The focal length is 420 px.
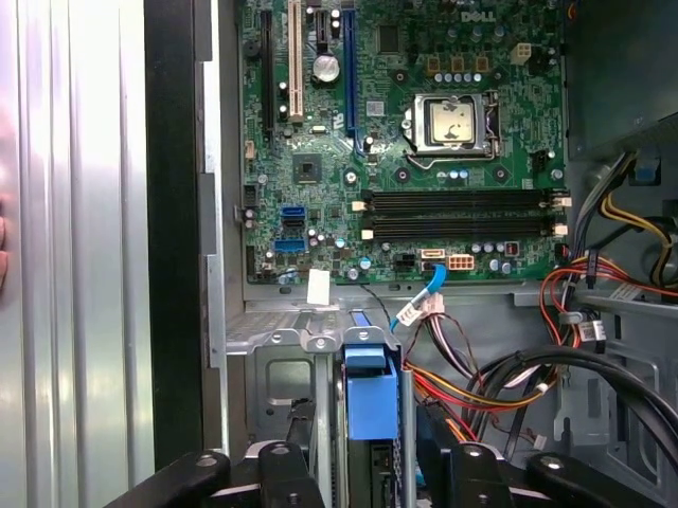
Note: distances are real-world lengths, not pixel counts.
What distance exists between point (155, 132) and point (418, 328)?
0.231 meters

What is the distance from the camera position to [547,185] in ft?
1.048

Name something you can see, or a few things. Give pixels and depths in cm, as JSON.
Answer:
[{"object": "disk", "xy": [371, 402], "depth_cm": 17.6}]

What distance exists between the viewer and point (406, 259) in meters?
0.307

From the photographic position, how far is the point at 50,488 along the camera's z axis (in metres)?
0.328

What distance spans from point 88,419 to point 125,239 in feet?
0.479

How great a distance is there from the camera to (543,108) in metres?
0.321

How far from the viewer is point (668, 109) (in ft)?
0.761

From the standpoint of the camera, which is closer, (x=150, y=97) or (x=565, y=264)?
(x=150, y=97)

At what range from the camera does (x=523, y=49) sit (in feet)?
1.015

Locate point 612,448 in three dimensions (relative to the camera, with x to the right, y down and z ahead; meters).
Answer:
(0.212, 0.147, 0.321)

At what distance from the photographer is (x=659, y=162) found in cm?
33.0

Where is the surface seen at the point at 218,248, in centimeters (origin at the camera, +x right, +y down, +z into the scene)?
(-4.7, -0.4, 16.5)

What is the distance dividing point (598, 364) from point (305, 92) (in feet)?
0.880

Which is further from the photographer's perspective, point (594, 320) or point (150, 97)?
point (594, 320)

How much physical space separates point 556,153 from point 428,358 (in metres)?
0.186

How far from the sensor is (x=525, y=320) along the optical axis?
0.331 meters

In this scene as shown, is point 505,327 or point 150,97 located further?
point 505,327
